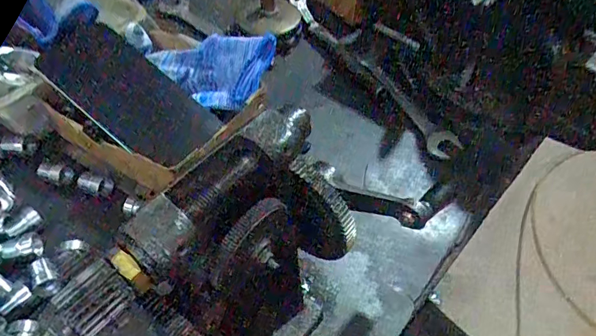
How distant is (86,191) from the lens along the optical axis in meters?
0.379

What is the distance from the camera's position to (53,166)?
0.387 m

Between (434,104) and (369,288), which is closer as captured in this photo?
(369,288)

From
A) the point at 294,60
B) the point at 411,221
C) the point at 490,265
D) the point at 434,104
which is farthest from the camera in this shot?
the point at 490,265

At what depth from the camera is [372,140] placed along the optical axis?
43.5 cm

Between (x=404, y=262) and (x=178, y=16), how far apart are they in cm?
39.2

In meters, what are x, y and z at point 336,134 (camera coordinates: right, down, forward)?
(0.037, -0.032, 0.430)

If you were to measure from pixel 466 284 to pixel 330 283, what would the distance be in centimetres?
78.6

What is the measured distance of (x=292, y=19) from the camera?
503mm

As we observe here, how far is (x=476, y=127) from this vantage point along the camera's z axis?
16.91 inches

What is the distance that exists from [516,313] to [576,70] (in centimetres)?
75.6

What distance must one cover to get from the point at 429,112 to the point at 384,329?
19.4 cm

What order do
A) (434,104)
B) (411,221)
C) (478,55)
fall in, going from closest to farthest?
(411,221) < (478,55) < (434,104)

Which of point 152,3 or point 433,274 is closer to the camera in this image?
point 433,274

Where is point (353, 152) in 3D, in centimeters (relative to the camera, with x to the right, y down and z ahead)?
(5.2, -1.5, 42.8)

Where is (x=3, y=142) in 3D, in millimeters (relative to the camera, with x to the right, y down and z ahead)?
(-260, -23, 402)

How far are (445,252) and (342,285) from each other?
0.317 ft

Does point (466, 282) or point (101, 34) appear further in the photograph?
point (466, 282)

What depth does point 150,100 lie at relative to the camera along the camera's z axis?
40.9 centimetres

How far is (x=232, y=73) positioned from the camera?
1.350 ft

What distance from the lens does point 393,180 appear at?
16.37 inches

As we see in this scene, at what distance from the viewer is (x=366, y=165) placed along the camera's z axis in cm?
42.4

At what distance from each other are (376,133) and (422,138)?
0.159 ft
